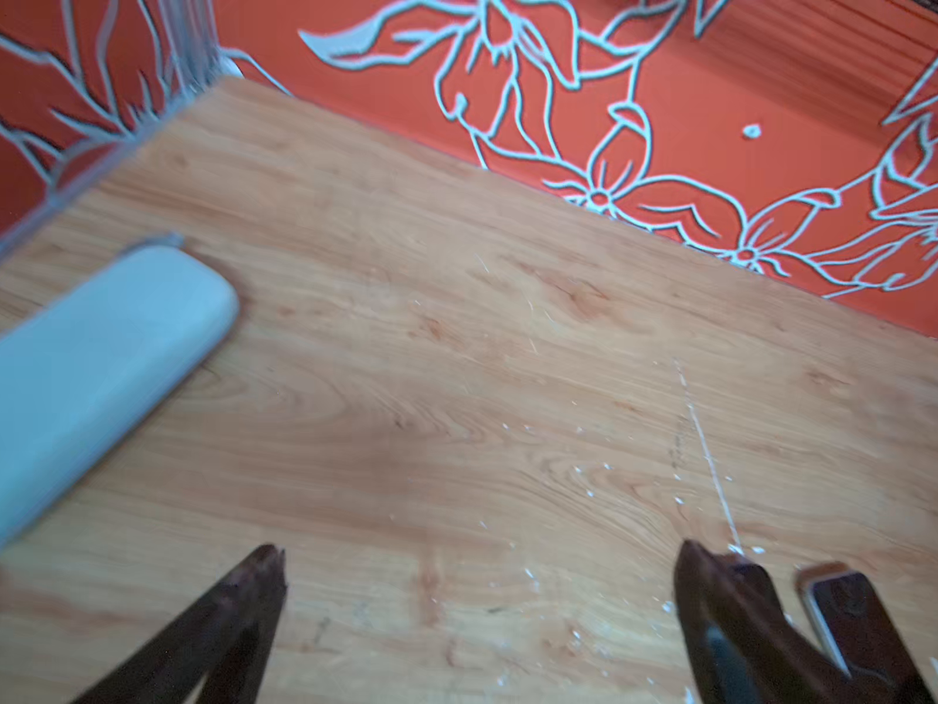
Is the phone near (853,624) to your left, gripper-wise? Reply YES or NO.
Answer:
NO
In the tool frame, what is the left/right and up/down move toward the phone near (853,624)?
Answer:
Right by 28.6 cm; down by 22.3 cm
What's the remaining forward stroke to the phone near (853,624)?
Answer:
Approximately 11.1 cm
